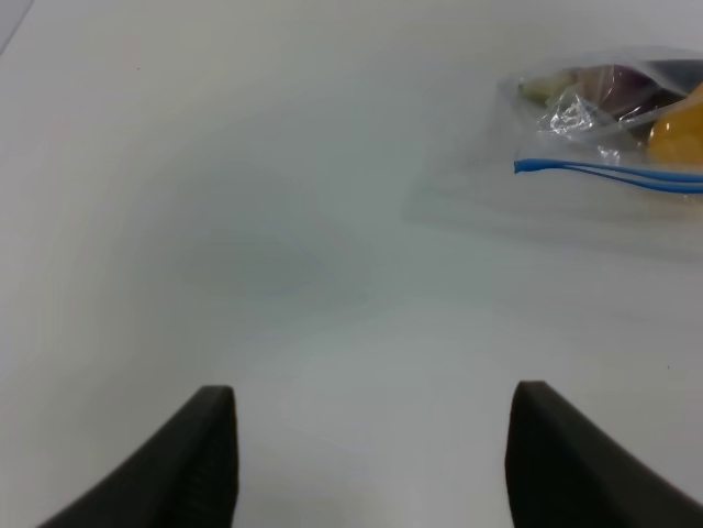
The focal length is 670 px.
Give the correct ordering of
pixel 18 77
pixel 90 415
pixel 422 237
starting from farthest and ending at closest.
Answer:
pixel 18 77, pixel 422 237, pixel 90 415

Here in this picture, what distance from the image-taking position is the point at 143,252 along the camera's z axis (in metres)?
0.39

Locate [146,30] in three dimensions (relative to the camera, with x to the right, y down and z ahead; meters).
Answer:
(-0.158, -0.178, 0.524)

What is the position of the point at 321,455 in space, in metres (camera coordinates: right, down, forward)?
(-0.014, 0.092, 0.316)

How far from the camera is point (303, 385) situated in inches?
13.33

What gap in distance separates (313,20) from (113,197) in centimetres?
22.9

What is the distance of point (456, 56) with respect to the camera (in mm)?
514

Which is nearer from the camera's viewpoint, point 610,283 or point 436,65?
point 610,283

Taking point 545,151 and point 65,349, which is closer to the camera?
point 65,349

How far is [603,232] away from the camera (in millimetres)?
407

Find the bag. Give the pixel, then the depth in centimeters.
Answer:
(615, 122), 44.0 centimeters

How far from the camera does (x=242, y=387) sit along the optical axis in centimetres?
33.7

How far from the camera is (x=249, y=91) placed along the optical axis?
0.48 m

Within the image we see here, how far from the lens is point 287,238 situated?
39.8 centimetres

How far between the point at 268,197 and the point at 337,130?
77 millimetres

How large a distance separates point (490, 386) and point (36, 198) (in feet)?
0.95

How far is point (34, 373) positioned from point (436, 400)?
202mm

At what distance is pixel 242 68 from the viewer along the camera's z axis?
497 mm
